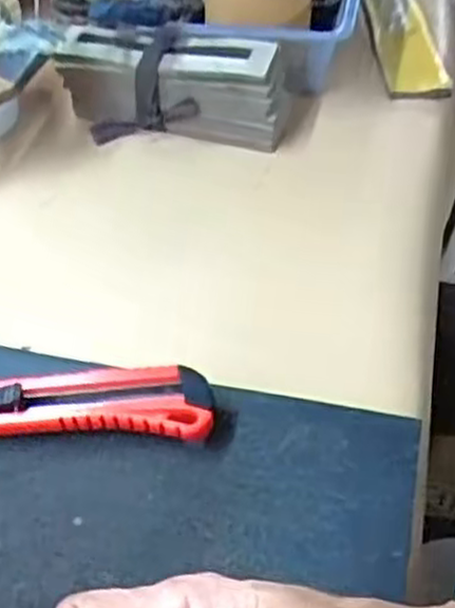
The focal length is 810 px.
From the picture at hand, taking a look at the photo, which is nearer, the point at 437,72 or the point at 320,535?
the point at 320,535

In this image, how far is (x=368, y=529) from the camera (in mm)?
343

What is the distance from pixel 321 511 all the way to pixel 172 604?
0.139m

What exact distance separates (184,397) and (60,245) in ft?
0.817

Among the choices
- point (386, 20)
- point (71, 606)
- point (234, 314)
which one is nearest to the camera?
point (71, 606)

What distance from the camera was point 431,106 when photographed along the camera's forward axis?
623mm

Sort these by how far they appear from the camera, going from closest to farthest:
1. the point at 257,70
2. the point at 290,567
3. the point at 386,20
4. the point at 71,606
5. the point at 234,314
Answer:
the point at 71,606
the point at 290,567
the point at 257,70
the point at 234,314
the point at 386,20

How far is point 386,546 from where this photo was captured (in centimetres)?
33.9

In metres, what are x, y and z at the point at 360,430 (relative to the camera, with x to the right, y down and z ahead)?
(0.062, 0.060, 0.382)

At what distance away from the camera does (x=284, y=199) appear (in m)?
0.589

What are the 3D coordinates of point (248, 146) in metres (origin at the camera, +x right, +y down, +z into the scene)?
(0.015, -0.113, 0.587)

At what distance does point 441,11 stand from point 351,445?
0.494 m

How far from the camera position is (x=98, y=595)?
0.231 metres

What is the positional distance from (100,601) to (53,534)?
4.79 inches

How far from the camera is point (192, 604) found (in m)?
0.222

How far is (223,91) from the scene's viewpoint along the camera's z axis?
562mm

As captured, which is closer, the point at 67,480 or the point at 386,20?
the point at 67,480

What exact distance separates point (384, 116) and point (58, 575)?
427mm

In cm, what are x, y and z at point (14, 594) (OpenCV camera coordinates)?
(-8.9, 12.1, 32.6)

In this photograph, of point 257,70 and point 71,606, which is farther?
point 257,70

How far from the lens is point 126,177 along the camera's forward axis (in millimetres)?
569

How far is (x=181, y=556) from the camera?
33.9 centimetres
